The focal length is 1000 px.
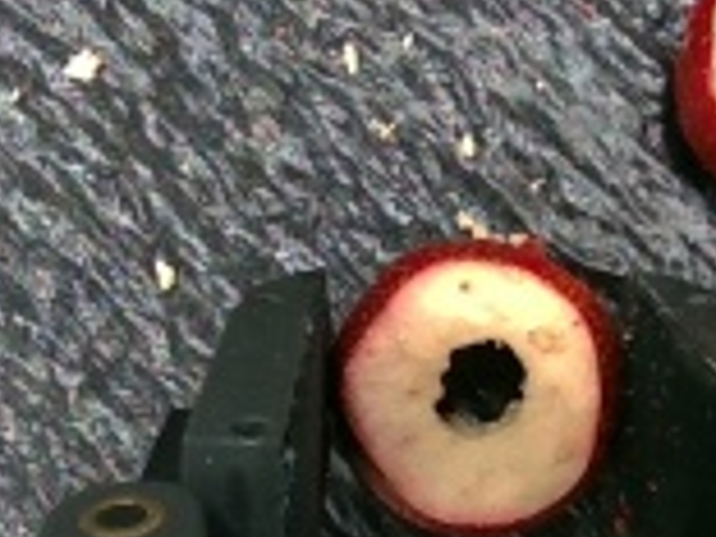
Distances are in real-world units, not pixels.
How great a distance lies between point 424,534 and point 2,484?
50 mm

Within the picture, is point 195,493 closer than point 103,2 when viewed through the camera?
Yes

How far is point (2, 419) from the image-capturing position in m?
0.121

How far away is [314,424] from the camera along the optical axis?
84mm

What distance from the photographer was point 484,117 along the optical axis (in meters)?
0.117

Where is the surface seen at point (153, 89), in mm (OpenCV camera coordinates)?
(-25, -22, 123)

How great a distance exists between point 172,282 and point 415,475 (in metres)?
0.050

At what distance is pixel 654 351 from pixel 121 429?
6.5 centimetres

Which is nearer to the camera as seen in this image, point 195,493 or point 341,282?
point 195,493

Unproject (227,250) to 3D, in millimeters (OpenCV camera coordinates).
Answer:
(-16, -2, 121)

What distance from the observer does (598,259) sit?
0.376 ft

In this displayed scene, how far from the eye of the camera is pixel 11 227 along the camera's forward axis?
123 mm

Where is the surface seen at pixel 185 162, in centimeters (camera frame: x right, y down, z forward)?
(-2.1, -1.3, 12.2)

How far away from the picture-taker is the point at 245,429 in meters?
0.071

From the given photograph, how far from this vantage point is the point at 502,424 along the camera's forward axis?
0.272ft

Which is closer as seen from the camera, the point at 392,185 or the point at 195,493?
the point at 195,493

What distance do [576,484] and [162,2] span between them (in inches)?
3.06

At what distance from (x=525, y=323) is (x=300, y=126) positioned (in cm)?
4.9

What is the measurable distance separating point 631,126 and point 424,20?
1.08 inches

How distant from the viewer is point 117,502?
69 mm

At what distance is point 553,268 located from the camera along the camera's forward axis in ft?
0.276
